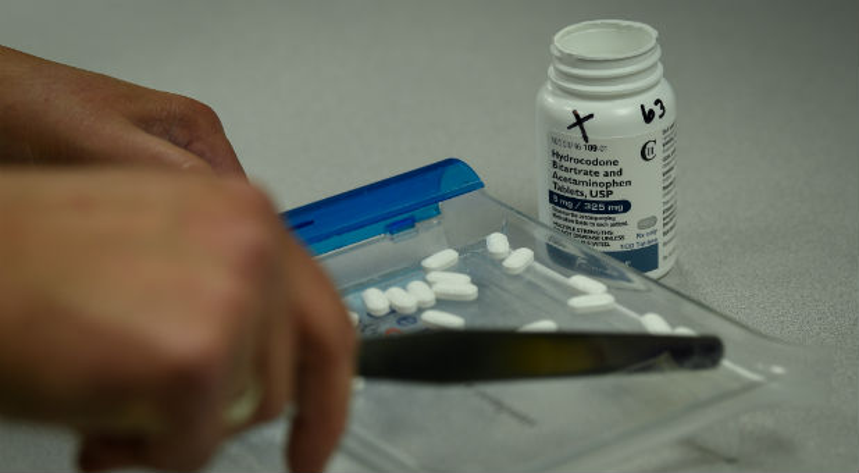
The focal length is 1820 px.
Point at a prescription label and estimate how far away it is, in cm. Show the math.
Position in the image: (616, 194)
Edges: (551, 131), (674, 255)
Span in pixels = sqrt((674 - 551)^2 + (255 - 131)^2) = 175 px
True span: about 5.8 cm
Depth = focal length * true span / span in pixels = 1820 * 5.8 / 175 = 60.3 cm
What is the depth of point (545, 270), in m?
0.592
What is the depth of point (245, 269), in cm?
39.9
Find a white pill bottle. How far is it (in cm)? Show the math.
Position in the image: (609, 145)
Edges: (595, 22), (628, 265)
Span in pixels = sqrt((628 - 595)^2 + (265 - 22)^2) = 245 px
True span: about 8.0 cm
Depth = focal length * true span / span in pixels = 1820 * 8.0 / 245 = 59.4 cm
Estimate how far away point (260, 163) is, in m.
0.727
